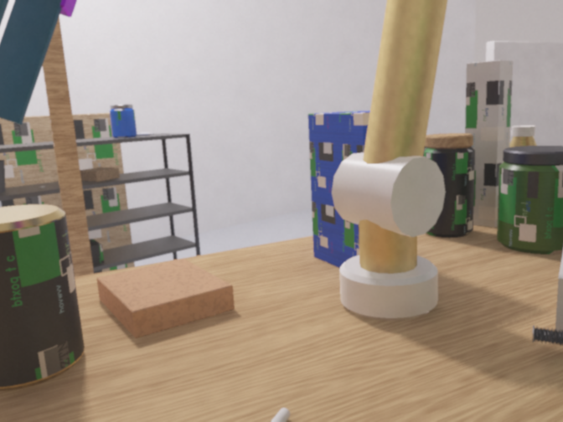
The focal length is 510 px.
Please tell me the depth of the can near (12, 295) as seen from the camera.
12.6 inches.
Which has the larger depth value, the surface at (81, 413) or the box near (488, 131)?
The box near (488, 131).
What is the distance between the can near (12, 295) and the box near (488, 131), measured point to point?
22.4 inches.
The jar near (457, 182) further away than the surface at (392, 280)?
Yes.
